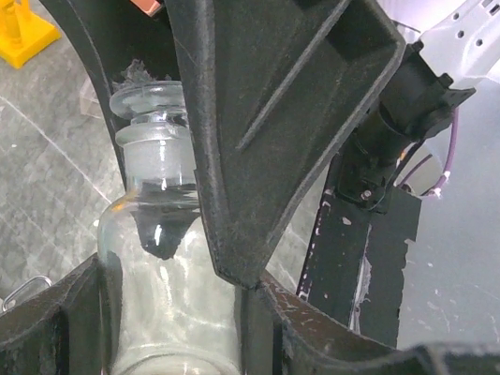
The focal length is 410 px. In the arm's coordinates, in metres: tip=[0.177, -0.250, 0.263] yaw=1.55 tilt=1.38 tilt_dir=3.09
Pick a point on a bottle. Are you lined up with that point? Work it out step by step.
Bottle: pixel (170, 307)
Going straight down, the gripper lands at: (179, 265)
Gap right in the image ≈ -0.006 m
Gap up in the image ≈ -0.025 m
Image right, in the arm's axes = (cos(yaw), sin(yaw)) = (cos(1.55), sin(1.55)) = (0.021, 1.000)
Image up, in the arm's axes = (-sin(yaw), cos(yaw)) = (-1.000, 0.021)
Move = gap right × image right + gap up × image up = -0.006 × (0.021, 1.000) + (-0.025) × (-1.000, 0.021) = (0.025, -0.007) m
Target = tip + move = (0.177, -0.250) + (0.025, -0.007) = (0.202, -0.257) m
Length of the move = √(0.025² + (-0.007)²) = 0.026 m
Lined up (within 0.02 m)? 0.026 ≥ 0.02, so no
